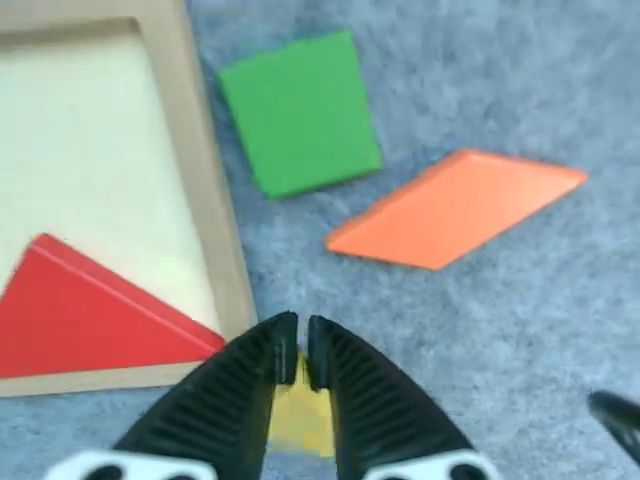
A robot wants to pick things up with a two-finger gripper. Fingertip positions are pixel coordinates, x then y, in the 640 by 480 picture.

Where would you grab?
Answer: [[428, 278], [471, 118]]

